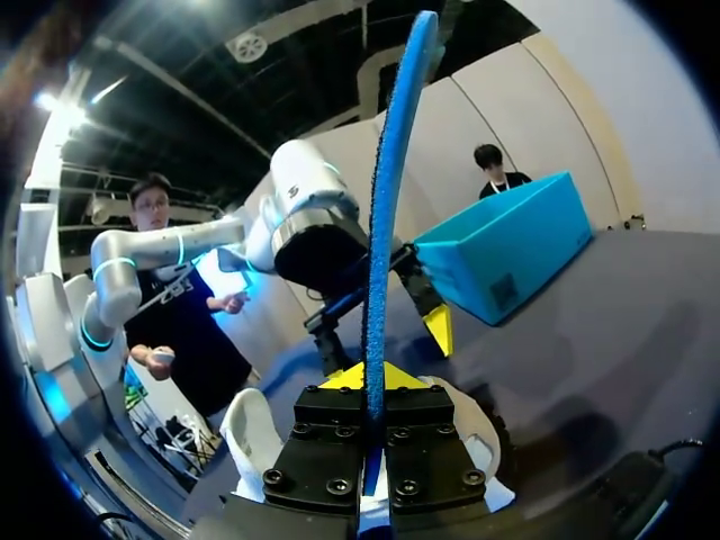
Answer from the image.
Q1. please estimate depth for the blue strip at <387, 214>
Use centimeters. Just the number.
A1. 7.0

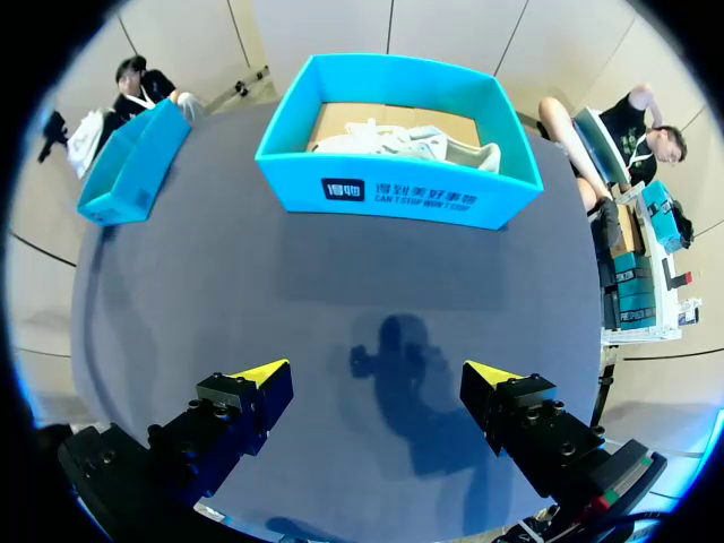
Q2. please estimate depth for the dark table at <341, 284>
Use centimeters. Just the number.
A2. 34.8

